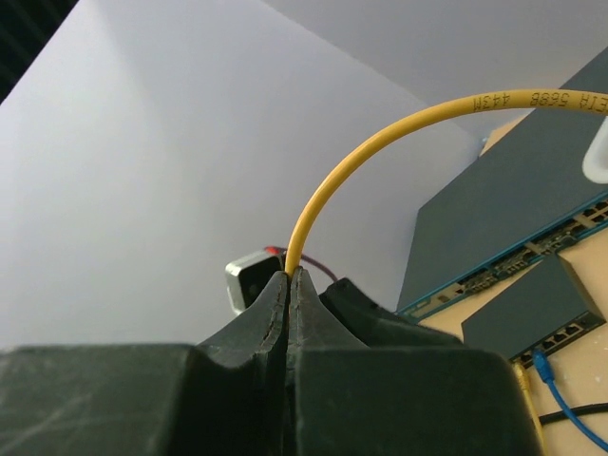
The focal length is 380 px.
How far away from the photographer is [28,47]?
255.7 centimetres

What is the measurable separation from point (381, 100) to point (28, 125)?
29.16 inches

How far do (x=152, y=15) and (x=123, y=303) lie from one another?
1.993 feet

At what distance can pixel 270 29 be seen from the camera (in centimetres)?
82.9

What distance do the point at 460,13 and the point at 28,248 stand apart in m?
0.901

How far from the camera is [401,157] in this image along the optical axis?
85.6cm

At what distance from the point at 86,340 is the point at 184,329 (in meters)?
0.189

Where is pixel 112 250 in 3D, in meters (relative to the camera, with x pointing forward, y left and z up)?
(0.750, 0.389, -0.039)

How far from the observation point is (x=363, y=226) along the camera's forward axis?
83.2 centimetres

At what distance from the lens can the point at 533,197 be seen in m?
0.497

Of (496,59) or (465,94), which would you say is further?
(465,94)

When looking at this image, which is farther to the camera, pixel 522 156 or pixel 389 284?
pixel 389 284

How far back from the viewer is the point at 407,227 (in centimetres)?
84.7

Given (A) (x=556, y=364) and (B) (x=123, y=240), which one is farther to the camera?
(B) (x=123, y=240)

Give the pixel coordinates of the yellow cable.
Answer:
[380, 133]

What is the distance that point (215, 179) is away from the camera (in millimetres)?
789

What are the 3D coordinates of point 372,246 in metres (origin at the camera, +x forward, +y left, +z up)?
(0.832, -0.148, -0.035)

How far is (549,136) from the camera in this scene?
53.7 cm
